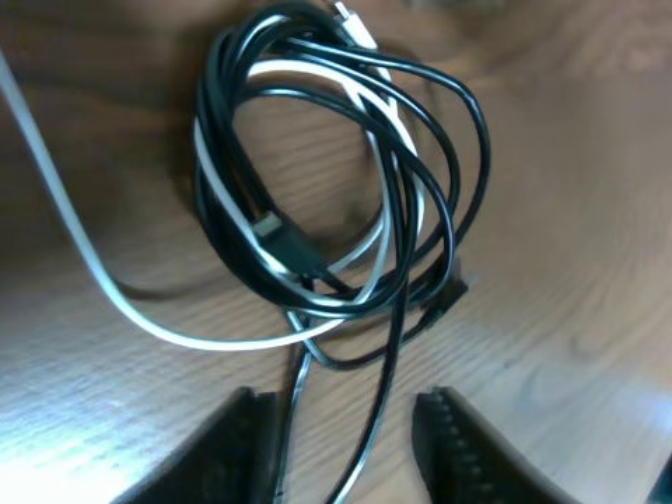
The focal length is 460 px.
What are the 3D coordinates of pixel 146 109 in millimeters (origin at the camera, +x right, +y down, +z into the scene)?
(-55, -41, 133)

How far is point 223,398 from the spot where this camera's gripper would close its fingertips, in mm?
73

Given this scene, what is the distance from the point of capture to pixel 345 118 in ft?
0.592

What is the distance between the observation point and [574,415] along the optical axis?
13.64 inches

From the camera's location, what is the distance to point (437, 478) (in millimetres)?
78

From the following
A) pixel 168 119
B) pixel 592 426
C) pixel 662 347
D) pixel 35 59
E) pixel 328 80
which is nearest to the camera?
pixel 35 59

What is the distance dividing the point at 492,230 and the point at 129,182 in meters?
0.191

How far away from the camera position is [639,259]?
0.418 meters

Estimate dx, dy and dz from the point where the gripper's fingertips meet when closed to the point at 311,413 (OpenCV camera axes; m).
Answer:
(-0.011, 0.030, 0.085)

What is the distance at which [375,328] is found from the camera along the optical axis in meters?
0.200

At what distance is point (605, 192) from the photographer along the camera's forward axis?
0.355 meters

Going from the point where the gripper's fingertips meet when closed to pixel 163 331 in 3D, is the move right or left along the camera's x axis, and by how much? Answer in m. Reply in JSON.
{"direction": "left", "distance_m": 0.053}

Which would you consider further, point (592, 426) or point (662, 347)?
point (662, 347)

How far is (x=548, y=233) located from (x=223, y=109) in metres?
0.244

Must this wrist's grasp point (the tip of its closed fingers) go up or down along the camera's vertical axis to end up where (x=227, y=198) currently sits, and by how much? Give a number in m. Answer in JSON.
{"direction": "up", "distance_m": 0.048}

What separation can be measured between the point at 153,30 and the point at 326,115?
66 mm

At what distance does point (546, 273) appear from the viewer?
29.9 centimetres

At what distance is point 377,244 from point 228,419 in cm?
12.8

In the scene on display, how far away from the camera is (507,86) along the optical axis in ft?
0.831

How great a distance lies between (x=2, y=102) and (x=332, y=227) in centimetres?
10.9

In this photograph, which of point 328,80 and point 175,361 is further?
point 328,80

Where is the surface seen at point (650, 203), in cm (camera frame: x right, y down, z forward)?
(30.2, -4.6, 42.7)

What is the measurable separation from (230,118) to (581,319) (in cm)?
31.9

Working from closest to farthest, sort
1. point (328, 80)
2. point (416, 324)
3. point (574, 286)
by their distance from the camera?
point (328, 80), point (416, 324), point (574, 286)

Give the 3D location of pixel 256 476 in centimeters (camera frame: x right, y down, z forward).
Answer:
(-1.5, 4.2, 8.5)

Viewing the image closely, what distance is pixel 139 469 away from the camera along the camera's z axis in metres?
0.139
